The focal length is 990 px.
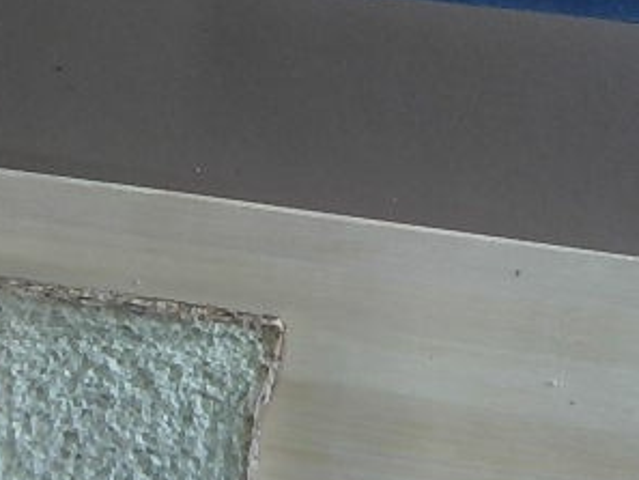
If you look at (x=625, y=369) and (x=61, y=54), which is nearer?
(x=625, y=369)

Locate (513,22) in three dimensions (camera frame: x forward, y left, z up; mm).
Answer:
(342, -68, 76)

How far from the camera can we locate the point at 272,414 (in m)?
0.341

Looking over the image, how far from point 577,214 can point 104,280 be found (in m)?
0.164

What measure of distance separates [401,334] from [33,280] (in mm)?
127

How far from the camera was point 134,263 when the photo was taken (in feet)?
1.131

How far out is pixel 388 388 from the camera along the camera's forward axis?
0.338 meters

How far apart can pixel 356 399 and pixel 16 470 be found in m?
0.117

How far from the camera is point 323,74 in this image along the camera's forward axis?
348 mm

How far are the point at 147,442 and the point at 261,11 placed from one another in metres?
0.153

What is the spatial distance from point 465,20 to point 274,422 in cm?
15.3

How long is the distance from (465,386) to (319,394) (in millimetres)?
49

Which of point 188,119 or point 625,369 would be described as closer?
point 625,369

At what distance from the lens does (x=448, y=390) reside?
1.102 feet

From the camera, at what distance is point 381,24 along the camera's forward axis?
34.6 cm

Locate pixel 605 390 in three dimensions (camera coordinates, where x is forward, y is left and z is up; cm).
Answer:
(33.1, -9.4, -4.9)

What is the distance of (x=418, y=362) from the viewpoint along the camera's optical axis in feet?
1.105

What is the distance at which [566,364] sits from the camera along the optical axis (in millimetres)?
332

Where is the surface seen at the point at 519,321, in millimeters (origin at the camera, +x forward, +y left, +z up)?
(334, -67, -27)

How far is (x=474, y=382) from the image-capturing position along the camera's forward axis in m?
0.335
